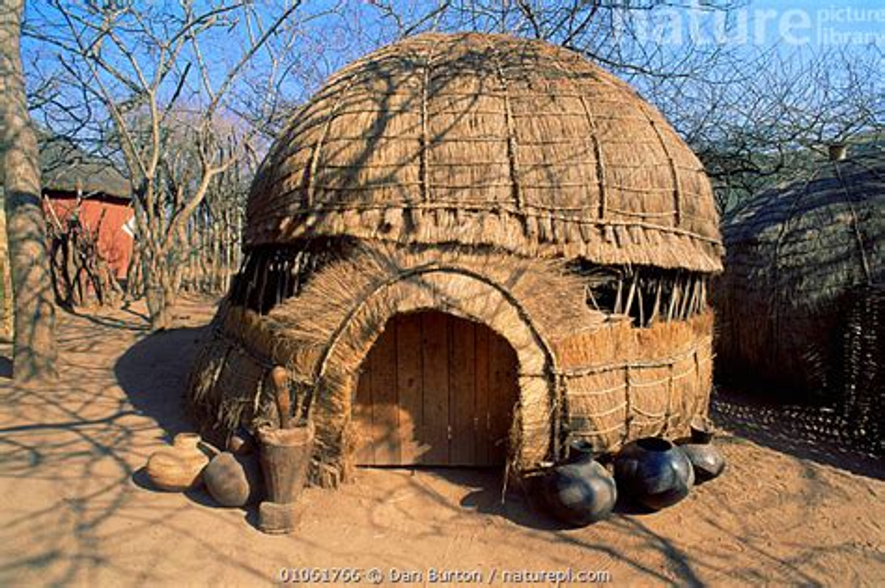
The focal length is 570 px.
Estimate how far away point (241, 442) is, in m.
4.836
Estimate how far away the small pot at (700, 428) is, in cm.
534.4
